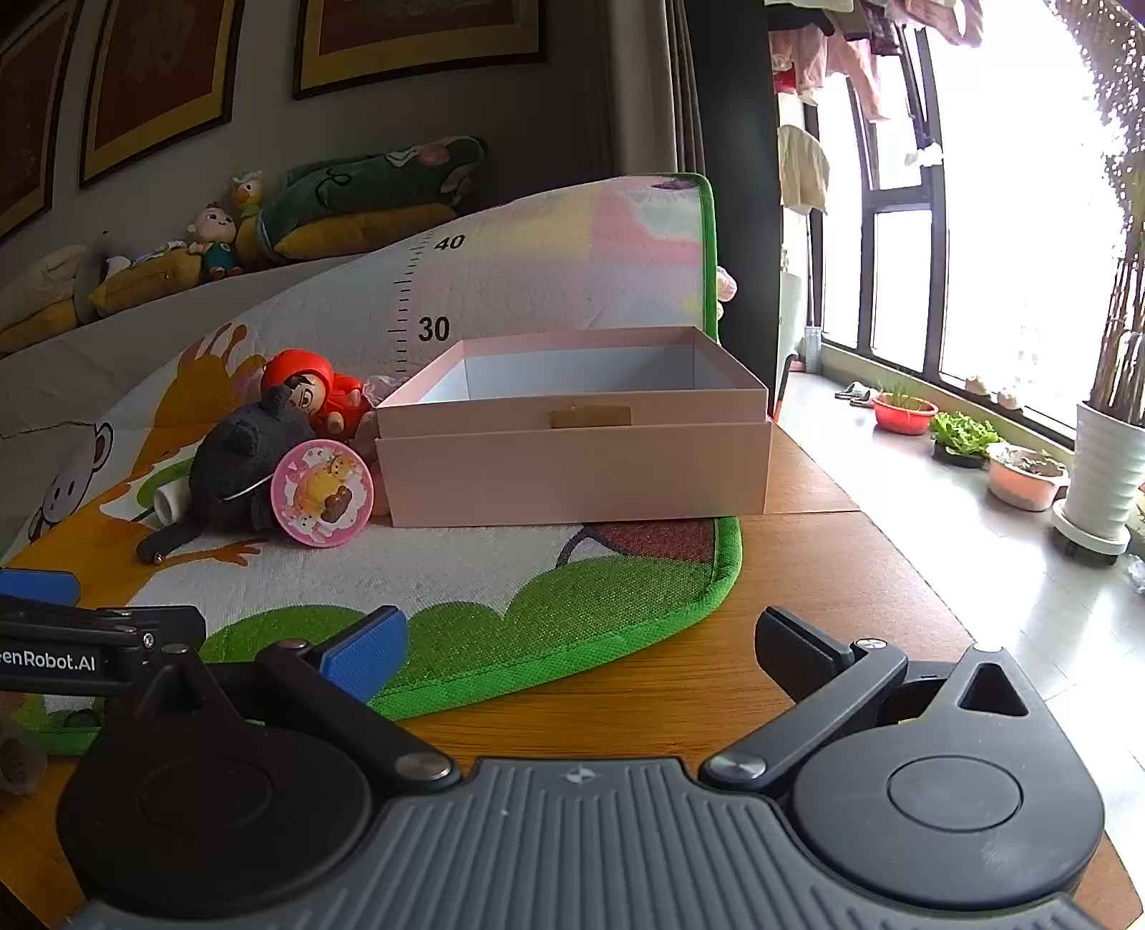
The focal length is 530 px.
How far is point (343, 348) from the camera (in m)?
0.489
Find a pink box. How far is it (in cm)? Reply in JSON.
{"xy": [590, 424], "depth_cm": 24.9}
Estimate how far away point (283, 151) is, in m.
1.065
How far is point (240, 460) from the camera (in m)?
0.241
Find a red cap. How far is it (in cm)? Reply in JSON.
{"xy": [288, 363], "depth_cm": 29.9}
